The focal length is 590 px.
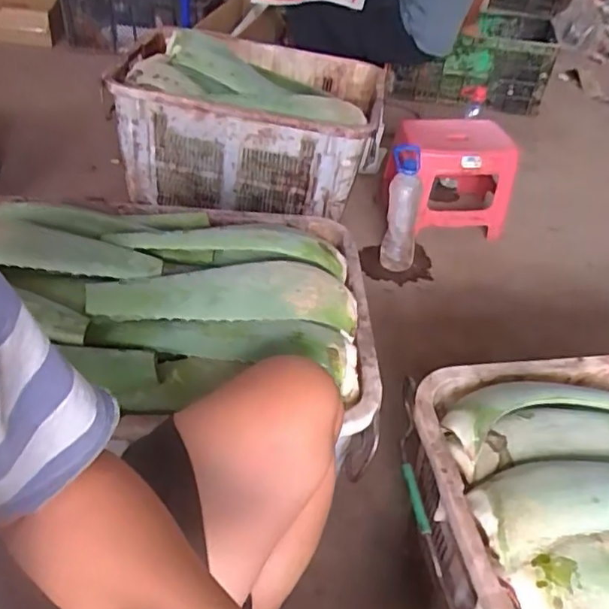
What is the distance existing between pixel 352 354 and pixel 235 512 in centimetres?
32.3

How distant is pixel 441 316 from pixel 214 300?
88.0cm

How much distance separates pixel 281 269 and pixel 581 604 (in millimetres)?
517

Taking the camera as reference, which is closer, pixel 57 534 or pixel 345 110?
pixel 57 534

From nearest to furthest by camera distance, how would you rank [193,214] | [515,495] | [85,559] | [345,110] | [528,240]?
[85,559] < [515,495] < [193,214] < [345,110] < [528,240]

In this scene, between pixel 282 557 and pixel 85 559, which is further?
pixel 282 557

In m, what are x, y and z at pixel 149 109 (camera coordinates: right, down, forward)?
(-0.388, -0.488, 1.461)

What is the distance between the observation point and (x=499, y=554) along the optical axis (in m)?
0.629

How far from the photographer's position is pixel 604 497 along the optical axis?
63.6 cm

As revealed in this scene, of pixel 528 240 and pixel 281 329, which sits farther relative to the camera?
pixel 528 240

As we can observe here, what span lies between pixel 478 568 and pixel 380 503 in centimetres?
42.6

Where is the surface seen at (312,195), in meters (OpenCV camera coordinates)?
(0.020, -0.286, 1.552)

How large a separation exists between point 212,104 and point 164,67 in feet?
0.572

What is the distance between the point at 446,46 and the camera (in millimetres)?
2039

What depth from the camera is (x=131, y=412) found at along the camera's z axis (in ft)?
2.353

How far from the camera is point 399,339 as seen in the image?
61.16 inches

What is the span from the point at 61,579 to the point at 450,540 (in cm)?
51.6

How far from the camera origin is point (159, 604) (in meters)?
0.349

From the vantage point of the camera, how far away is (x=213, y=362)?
0.773 m

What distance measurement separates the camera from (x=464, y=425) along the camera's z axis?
2.416ft

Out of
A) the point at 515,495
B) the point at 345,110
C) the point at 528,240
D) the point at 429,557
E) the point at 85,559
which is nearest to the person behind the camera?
the point at 85,559

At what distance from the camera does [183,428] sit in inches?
22.45

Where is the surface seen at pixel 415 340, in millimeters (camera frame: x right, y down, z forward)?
(284, 94, 1539)
